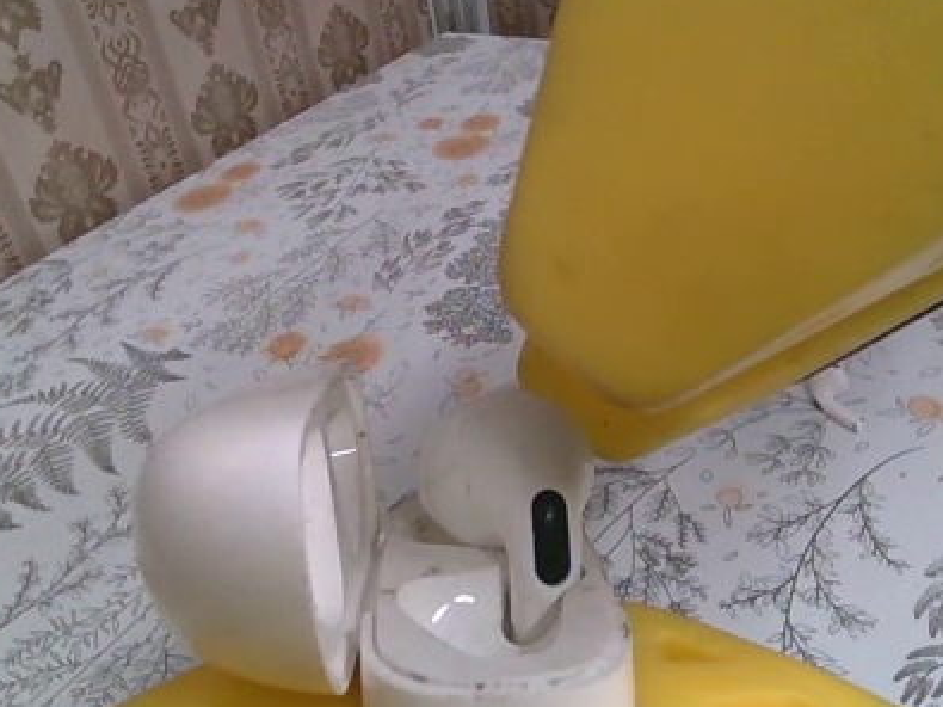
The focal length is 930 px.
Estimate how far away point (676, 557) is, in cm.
32.8
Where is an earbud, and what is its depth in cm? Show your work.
Pixel: (504, 462)
Opposite edges: (461, 407), (577, 582)
Span in the image = √((577 − 461)² + (582 − 407)²) = 210 px
True span ≈ 1.7 cm
Distance = focal length × true span / span in the image = 930 × 1.7 / 210 = 7.5 cm
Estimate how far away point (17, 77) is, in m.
0.58
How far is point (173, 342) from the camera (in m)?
0.49
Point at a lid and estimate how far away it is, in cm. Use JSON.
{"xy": [256, 502], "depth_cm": 6.0}
